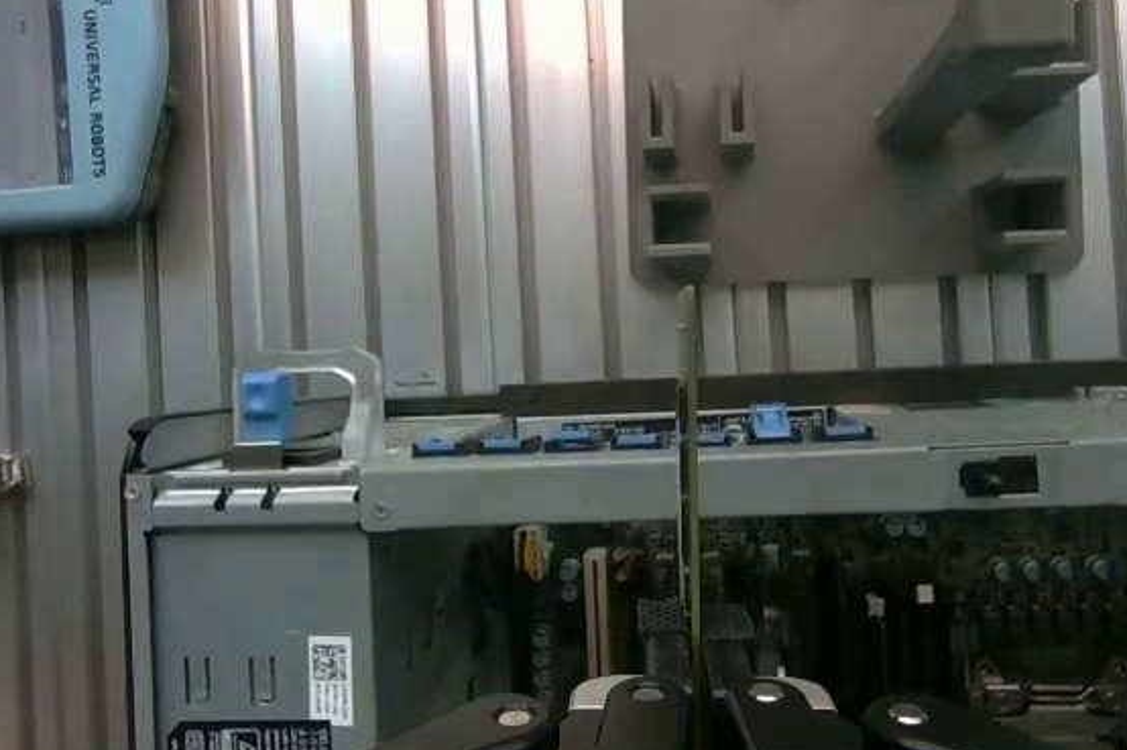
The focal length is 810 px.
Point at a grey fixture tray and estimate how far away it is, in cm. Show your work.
Location: (861, 39)
Edges: (625, 56), (1093, 56)
Span in the image = 1093 - 625 = 468 px
Physical span ≈ 20.2 cm
Distance from the camera = focal length × physical span / span in the image = 810 × 20.2 / 468 = 35.0 cm
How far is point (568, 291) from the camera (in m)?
0.39
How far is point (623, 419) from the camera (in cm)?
36.9
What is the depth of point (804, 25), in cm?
37.5
